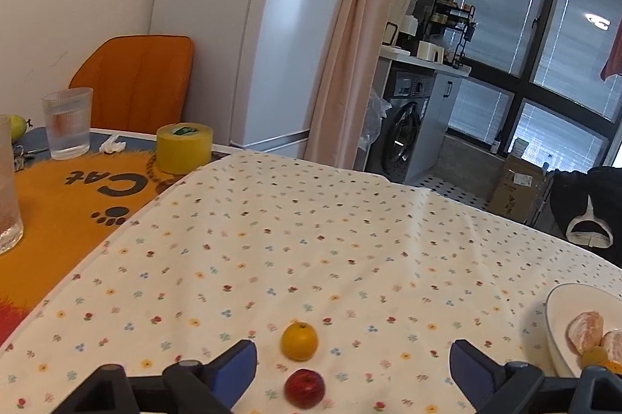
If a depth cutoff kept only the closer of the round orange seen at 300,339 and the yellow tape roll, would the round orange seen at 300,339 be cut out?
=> no
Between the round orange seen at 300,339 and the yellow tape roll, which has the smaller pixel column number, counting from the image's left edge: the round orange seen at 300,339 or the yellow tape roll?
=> the yellow tape roll
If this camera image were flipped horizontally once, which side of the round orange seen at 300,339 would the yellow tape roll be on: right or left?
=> right
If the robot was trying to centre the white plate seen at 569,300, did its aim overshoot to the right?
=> no
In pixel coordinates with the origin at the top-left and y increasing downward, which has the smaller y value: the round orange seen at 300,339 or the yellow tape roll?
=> the yellow tape roll
